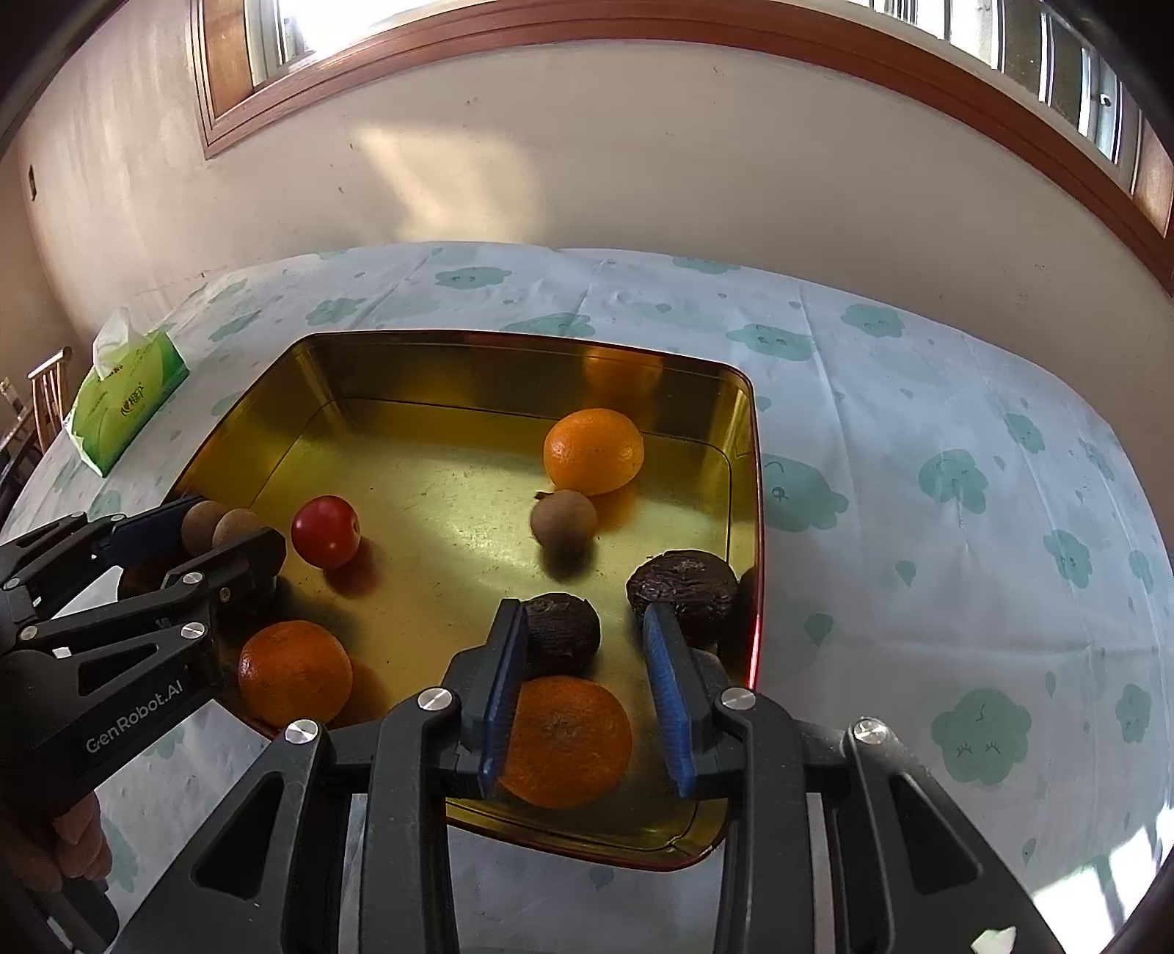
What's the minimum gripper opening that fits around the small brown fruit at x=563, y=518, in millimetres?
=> 25 mm
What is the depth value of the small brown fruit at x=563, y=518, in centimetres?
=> 16.5 cm
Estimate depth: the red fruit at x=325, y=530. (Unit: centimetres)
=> 15.7 cm
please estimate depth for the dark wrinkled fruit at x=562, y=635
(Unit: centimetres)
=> 13.0 cm
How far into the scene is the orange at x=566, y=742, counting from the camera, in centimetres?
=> 10.6 cm
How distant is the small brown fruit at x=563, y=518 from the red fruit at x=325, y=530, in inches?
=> 3.7 in
